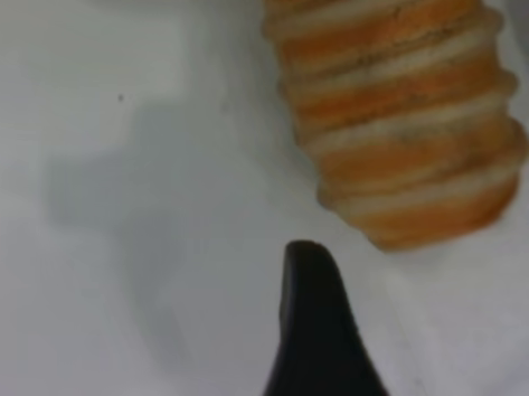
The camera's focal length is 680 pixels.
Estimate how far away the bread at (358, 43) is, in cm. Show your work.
Real size ≈ 6.2 cm
Opposite edges: (279, 63), (494, 11)
Size in the image = √((494 − 279)² + (63 − 11)²) = 221 px
Depth = focal length × real size ÷ size in the image = 680 × 6.2 ÷ 221 = 19.1 cm
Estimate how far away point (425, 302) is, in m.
0.248
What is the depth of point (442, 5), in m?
0.188
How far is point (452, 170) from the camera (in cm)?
19.2
